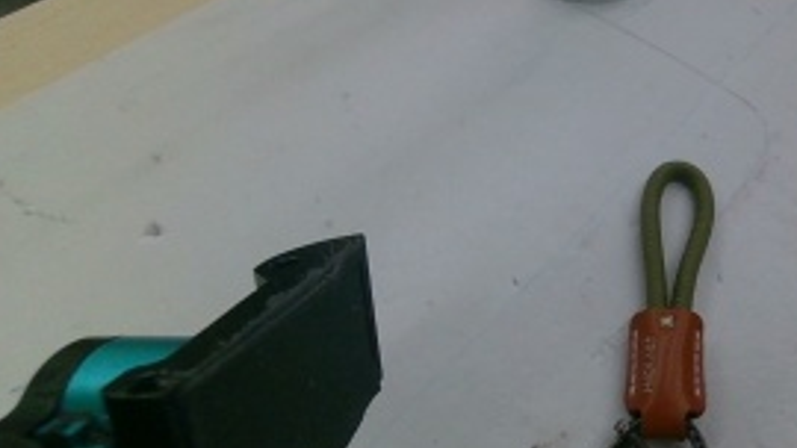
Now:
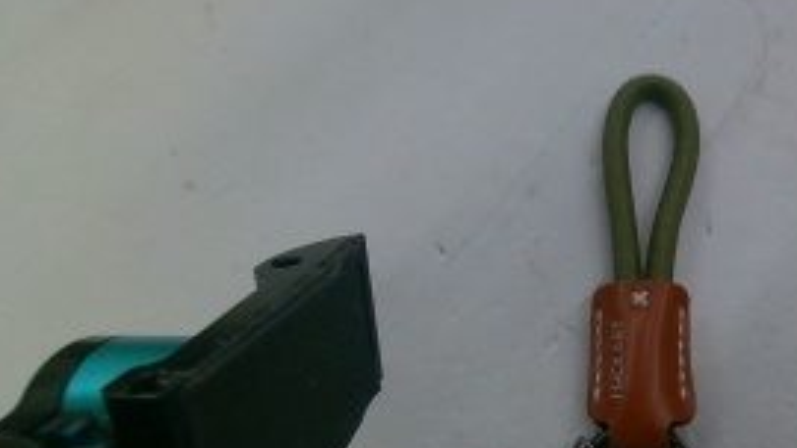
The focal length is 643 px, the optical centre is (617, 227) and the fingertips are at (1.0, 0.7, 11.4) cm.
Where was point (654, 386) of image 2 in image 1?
[676, 385]
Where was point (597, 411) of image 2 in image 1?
[632, 402]
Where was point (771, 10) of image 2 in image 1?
[773, 118]
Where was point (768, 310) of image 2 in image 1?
[764, 341]
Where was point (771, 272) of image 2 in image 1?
[767, 312]
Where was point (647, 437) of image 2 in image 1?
[669, 423]
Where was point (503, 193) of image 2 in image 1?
[563, 243]
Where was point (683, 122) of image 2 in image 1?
[702, 197]
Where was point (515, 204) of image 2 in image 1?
[572, 252]
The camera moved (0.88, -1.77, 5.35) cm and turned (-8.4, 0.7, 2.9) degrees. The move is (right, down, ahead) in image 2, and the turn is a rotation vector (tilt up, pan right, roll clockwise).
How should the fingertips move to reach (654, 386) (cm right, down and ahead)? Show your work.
In image 1: (676, 385)
Lens distortion: small
With the camera's turn undone = (676, 385) rotated by (8.4, -0.7, -2.9) degrees = (672, 285)
Shift in y = 285 - 386 = -101 px
Pixels from centre = 285 - 227 = 58 px
Depth = (focal length * move down - pixels from centre * move ahead) / shift = (643 * (-1.77) - 58 * 5.35) / (-101) = (-1138.11 - 310.3) / (-101) = -1448.41 / (-101) = 14.3 cm
Right of the camera = (x - centre x) * depth / focal length = (654 - 617) * 14.3 / 643 = 0.8 cm
Down from the camera = (y - centre y) * depth / focal length = (386 - 227) * 14.3 / 643 = 3.5 cm
Offset = (right, down, depth) - fingertips = (0.8, 3.5, 14.3) - (1.0, 0.7, 11.4) = (-0.2, 2.8, 2.9) cm
If I closed now, would that point be between the fingertips? no
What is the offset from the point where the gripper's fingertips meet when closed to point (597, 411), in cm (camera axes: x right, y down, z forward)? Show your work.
In image 1: (632, 402)
Lens distortion: small
With the camera's turn undone = (632, 402) rotated by (8.4, -0.7, -2.9) degrees = (630, 303)
Shift in y = 303 - 411 = -108 px
Pixels from centre = 303 - 227 = 76 px
Depth = (focal length * move down - pixels from centre * move ahead) / shift = (643 * (-1.77) - 76 * 5.35) / (-108) = (-1138.11 - 406.6) / (-108) = -1544.71 / (-108) = 14.3 cm
Right of the camera = (x - centre x) * depth / focal length = (597 - 617) * 14.3 / 643 = -0.4 cm
Down from the camera = (y - centre y) * depth / focal length = (411 - 227) * 14.3 / 643 = 4.1 cm
Offset = (right, down, depth) - fingertips = (-0.4, 4.1, 14.3) - (1.0, 0.7, 11.4) = (-1.4, 3.4, 2.9) cm
If I closed now, would that point be between the fingertips? no
